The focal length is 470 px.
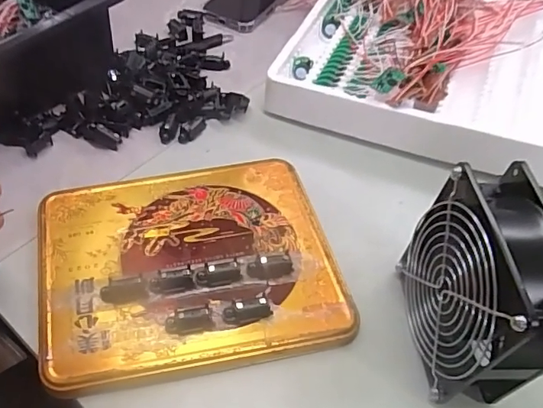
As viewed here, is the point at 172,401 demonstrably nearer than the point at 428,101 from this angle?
Yes

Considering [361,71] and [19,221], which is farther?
[361,71]

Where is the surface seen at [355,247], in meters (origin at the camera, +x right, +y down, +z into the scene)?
(0.070, 0.041, 0.422)

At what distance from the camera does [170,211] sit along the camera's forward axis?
1.338 ft

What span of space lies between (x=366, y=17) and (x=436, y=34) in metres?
0.08

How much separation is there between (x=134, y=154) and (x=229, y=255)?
0.564 feet

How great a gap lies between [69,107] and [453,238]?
0.39 metres

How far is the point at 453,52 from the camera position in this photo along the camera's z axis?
1.762 ft

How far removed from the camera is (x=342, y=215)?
44.4 cm

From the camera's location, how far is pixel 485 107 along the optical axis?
525 millimetres

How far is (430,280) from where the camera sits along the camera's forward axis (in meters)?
0.34

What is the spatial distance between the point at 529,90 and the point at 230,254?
13.94 inches

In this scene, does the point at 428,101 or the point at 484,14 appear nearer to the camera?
the point at 428,101

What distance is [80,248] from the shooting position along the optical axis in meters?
0.37

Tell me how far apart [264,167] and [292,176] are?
2.8cm

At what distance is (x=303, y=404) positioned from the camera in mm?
318

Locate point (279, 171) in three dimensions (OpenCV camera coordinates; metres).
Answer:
(0.005, -0.027, 0.456)

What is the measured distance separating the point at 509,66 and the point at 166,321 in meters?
0.43

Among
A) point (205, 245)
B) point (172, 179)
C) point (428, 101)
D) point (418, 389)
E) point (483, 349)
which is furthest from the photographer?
point (428, 101)

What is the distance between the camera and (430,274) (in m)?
0.34

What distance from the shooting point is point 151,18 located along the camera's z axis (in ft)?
2.01

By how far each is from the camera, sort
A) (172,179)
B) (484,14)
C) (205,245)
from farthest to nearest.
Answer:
(484,14) > (172,179) > (205,245)

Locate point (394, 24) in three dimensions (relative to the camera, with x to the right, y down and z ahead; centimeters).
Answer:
(12.7, -19.0, 58.2)
